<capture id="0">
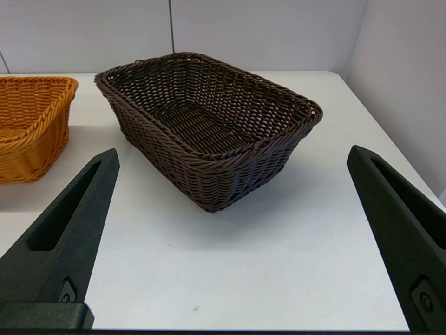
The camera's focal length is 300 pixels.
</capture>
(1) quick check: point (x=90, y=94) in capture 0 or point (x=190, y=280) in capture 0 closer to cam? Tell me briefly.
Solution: I'd say point (x=190, y=280) in capture 0.
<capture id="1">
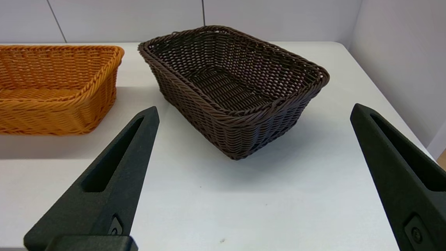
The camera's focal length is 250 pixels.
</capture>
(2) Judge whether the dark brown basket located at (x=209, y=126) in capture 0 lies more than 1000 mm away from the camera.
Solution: No.
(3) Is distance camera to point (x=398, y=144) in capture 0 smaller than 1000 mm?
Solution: Yes.
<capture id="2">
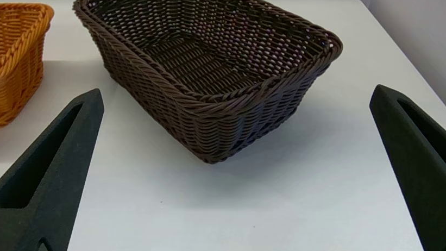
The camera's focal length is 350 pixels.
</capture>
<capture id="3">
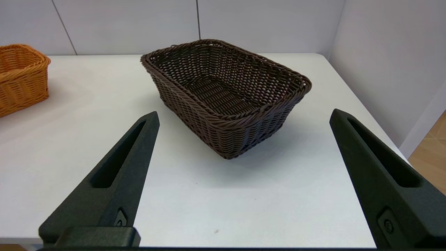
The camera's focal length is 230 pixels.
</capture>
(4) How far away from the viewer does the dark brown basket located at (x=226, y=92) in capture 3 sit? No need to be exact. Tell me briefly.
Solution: Around 508 mm.
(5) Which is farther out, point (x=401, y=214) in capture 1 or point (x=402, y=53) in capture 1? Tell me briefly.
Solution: Point (x=402, y=53) in capture 1.
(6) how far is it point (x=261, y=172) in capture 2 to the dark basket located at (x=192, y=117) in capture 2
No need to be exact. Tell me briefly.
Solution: They're about 97 mm apart.
